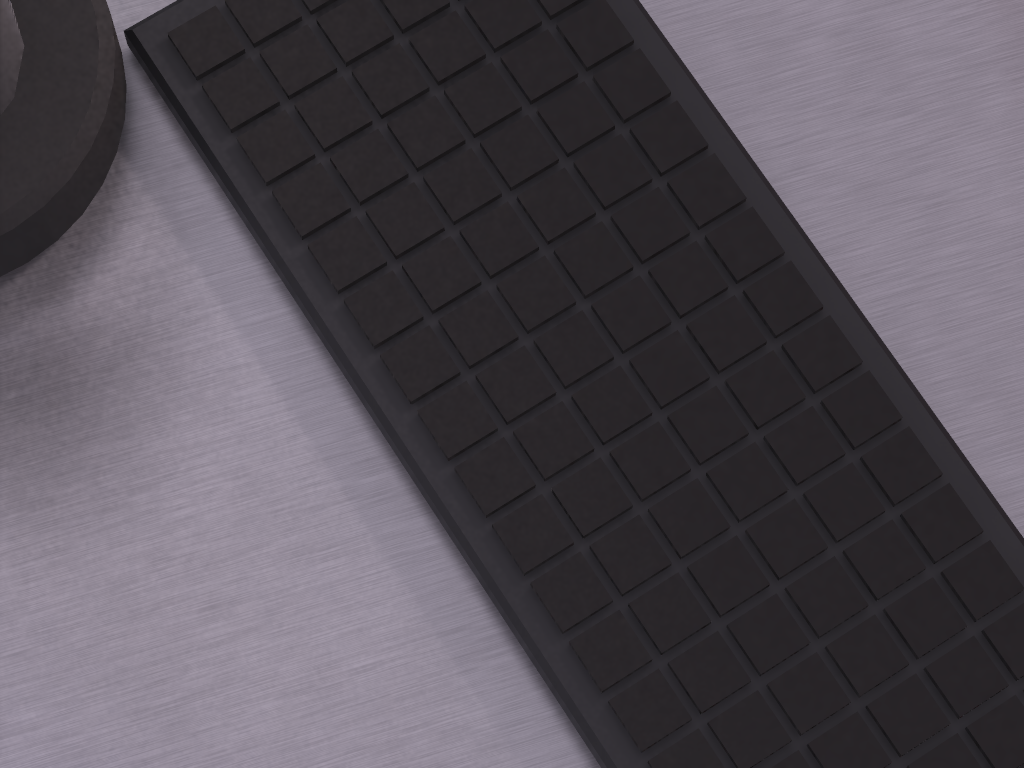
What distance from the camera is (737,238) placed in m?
0.78

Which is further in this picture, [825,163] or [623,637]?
[825,163]

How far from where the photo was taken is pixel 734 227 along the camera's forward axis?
2.555 feet

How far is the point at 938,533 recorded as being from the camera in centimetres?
75.4

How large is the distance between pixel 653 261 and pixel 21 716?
213 mm

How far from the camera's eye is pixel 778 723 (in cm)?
73.8

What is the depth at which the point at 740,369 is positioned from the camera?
2.525 ft

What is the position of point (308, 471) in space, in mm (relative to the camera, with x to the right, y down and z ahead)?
(-56, 24, 774)

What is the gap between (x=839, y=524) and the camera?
0.75 meters

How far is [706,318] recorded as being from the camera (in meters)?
0.77

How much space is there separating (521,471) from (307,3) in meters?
0.15

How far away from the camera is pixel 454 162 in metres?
0.78

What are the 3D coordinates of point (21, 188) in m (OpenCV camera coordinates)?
(-0.134, -0.053, 0.760)

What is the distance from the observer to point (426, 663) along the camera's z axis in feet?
2.49

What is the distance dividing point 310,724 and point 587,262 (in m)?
0.15

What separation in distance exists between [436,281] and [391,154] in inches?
1.57

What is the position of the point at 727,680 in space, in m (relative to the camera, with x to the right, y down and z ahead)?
(0.057, 0.079, 0.741)

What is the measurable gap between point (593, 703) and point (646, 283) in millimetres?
119

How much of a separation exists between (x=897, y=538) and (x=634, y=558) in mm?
71
